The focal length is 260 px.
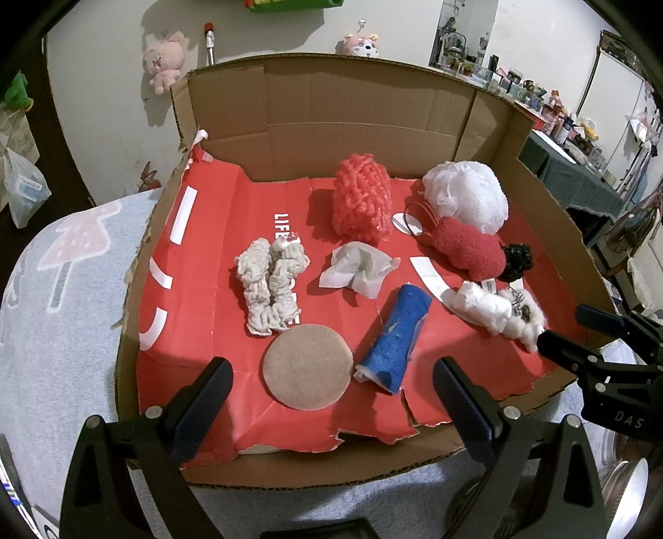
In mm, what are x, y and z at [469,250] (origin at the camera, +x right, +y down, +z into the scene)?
(114, -31, 188)

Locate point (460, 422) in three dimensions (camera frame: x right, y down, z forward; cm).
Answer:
(4.7, 5.0, 7.5)

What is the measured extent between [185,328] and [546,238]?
338mm

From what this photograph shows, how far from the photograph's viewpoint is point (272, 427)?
0.13 metres

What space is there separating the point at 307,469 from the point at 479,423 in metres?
0.08

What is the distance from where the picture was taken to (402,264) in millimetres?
203

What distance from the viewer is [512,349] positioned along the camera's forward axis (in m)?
0.17

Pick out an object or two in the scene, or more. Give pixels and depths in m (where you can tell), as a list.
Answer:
- blue roll [396,336]: 0.147 m
- white mesh puff [466,195]
- crumpled tissue [361,270]: 0.173 m
- coral knit puff [363,197]: 0.174 m
- beige scrunchie [272,286]: 0.156 m
- cardboard box [365,108]: 0.196 m

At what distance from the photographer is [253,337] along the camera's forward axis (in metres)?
0.16

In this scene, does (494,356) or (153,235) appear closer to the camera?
(153,235)

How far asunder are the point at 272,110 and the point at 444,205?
0.18 metres

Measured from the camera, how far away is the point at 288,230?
216mm

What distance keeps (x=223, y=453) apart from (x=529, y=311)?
256 millimetres

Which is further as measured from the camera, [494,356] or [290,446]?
[494,356]

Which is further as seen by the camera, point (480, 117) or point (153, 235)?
point (480, 117)

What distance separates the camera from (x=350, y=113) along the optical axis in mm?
200

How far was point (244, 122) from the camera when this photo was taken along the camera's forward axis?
0.614 feet

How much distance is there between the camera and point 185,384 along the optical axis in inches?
4.66
